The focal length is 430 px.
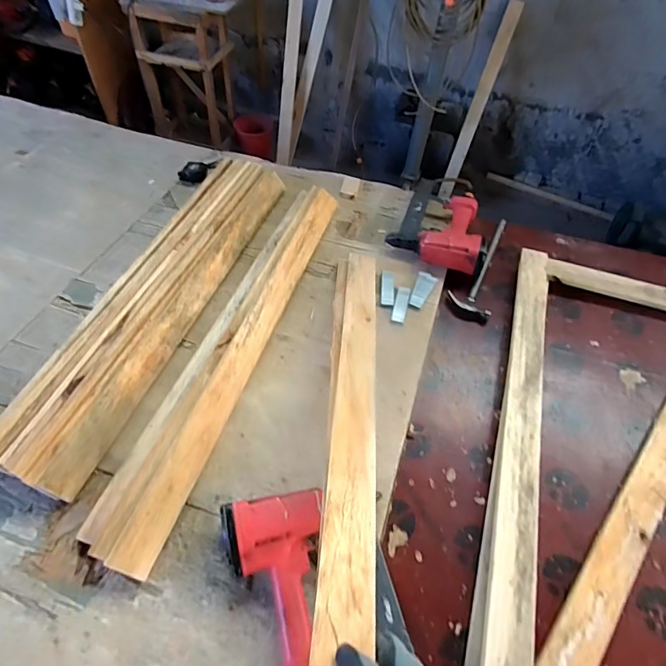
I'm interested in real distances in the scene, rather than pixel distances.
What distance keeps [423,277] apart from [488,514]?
53.8cm

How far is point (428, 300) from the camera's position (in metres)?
0.973

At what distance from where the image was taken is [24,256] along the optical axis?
987mm

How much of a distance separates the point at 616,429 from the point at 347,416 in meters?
0.552

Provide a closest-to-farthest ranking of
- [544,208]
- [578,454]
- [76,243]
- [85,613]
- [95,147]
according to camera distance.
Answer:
1. [85,613]
2. [578,454]
3. [76,243]
4. [95,147]
5. [544,208]

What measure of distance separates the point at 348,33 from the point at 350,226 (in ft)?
5.192

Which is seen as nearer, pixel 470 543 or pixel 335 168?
pixel 470 543

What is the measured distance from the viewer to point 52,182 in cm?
116.4

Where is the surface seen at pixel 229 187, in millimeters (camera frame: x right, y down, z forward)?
(-270, -380, 1113)

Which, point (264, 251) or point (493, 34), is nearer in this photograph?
point (264, 251)

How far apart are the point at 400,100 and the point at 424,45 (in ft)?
1.056

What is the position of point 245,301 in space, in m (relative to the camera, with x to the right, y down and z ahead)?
(-0.187, -0.067, 0.913)

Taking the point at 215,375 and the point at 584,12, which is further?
the point at 584,12

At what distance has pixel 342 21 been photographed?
6.915 feet

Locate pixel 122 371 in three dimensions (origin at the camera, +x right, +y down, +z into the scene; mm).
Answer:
(-377, 68, 768)

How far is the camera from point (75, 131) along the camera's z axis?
51.39 inches

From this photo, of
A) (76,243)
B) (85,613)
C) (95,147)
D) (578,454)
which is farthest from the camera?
(95,147)

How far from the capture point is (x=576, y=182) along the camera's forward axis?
2.376 meters

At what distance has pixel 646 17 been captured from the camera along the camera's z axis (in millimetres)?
1806

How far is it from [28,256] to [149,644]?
856 millimetres

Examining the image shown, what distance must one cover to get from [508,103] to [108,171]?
1954mm

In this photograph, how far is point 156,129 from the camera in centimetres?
236.1

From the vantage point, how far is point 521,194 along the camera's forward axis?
2.463 meters
